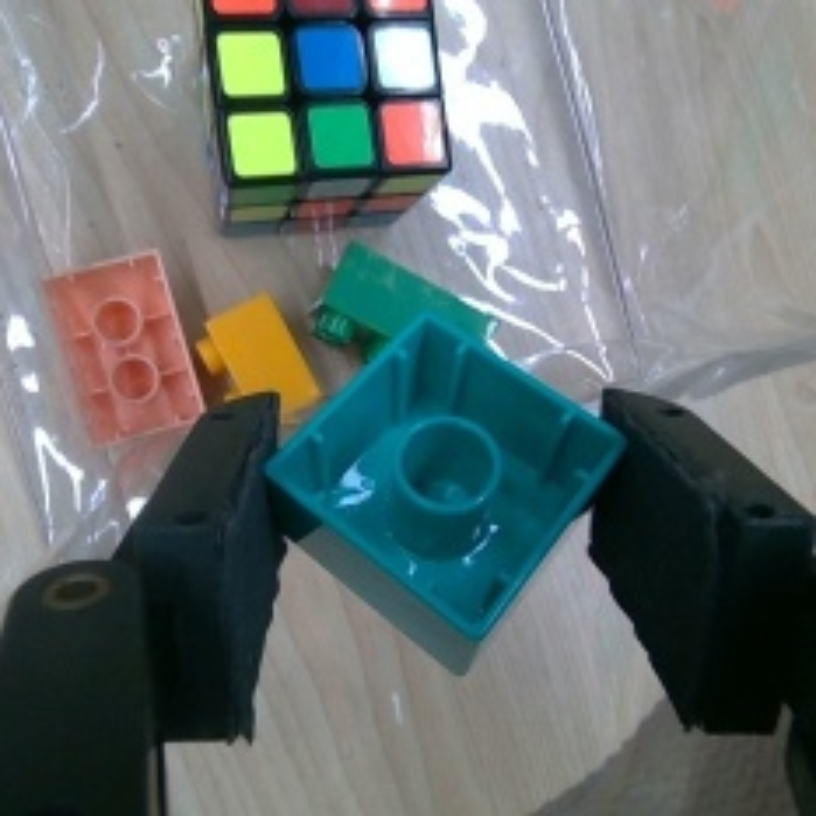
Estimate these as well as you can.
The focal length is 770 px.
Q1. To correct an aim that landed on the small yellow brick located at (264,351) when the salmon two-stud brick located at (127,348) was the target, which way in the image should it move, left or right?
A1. left

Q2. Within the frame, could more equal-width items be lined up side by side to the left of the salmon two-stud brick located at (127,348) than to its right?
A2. no

